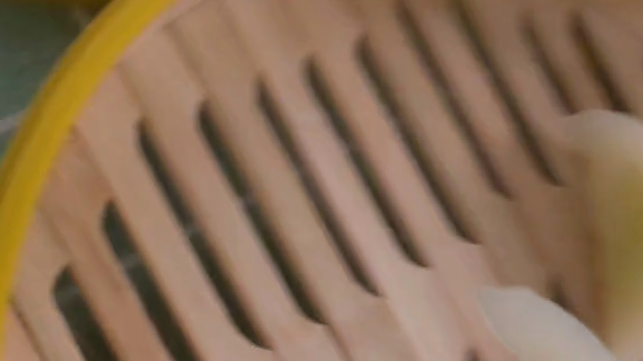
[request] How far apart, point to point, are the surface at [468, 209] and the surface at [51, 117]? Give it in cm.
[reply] That's roughly 10.3 cm.
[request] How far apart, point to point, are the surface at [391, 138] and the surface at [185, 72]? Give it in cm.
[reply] That's roughly 5.0 cm.
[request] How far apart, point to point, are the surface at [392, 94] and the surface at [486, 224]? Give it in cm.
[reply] That's roughly 3.7 cm.
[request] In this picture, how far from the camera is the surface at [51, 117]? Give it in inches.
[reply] It's 6.8 in away.
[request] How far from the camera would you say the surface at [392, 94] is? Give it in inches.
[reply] 9.4 in.
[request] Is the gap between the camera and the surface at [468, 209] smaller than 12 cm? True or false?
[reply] False.
